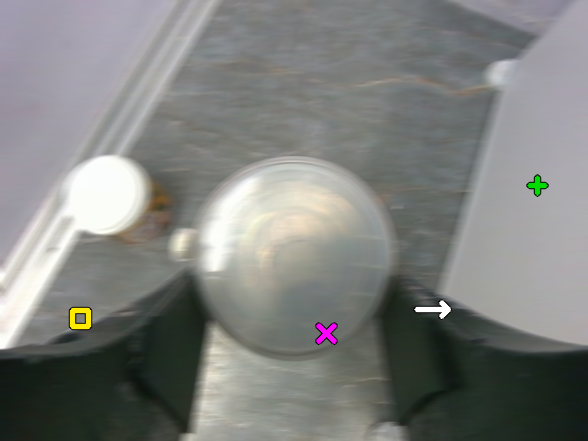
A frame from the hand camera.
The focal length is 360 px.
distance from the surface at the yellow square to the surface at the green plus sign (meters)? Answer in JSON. {"result_m": 0.401}
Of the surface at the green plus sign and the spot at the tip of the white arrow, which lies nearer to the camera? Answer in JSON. {"result": "spot at the tip of the white arrow"}
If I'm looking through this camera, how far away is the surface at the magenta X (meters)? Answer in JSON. {"result_m": 0.117}
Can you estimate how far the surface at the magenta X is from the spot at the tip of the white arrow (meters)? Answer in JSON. {"result_m": 0.042}
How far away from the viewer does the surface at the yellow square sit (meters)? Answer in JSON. {"result_m": 0.334}
